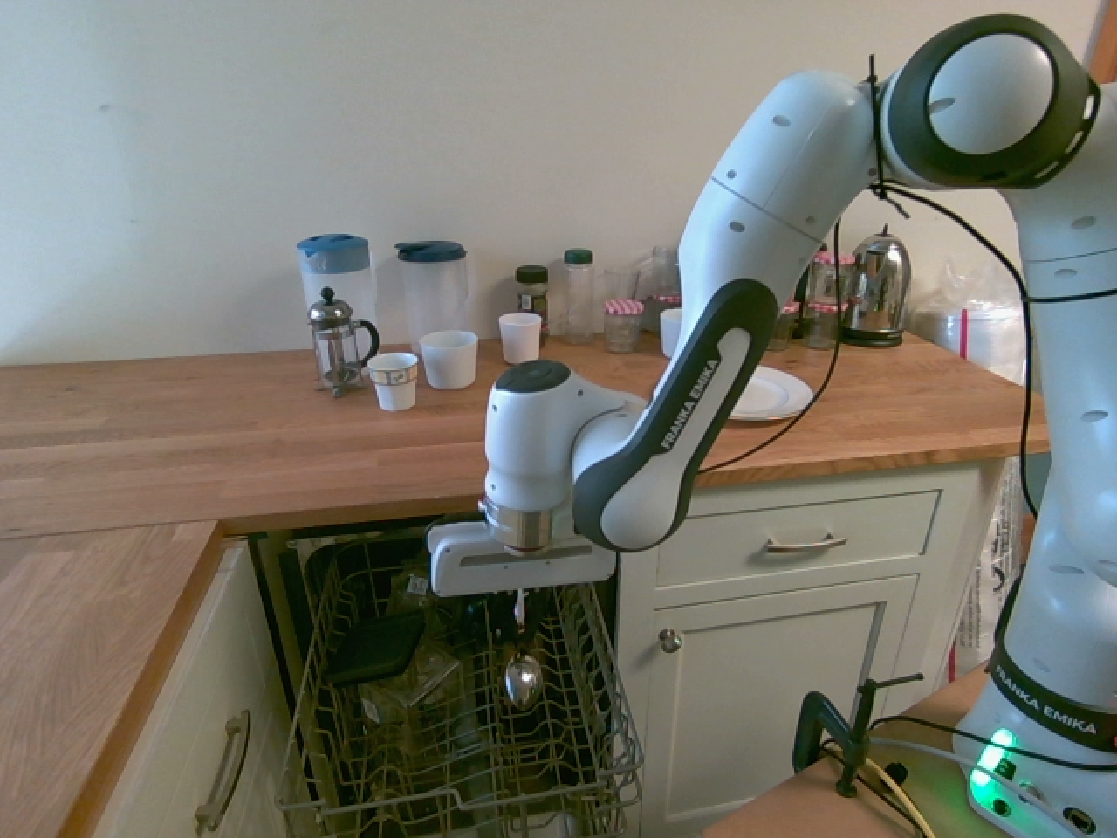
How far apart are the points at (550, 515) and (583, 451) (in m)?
0.086
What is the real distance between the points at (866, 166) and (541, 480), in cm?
38.3
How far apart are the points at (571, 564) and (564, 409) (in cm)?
20.3
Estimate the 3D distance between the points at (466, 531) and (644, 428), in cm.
24.9
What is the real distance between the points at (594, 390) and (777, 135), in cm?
26.8
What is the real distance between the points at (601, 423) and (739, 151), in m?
0.263
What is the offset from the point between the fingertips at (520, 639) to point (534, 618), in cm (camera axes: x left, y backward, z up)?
-1.7, 2.7, 3.2
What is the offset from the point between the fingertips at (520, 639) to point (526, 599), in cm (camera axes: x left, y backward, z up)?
-0.8, 4.1, 5.8
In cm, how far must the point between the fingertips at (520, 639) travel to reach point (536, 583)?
10.3
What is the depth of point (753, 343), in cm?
55.5
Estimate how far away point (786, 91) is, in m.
0.539
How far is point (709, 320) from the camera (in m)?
0.549
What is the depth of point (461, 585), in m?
0.745
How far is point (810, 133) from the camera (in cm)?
52.6
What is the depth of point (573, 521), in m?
0.712
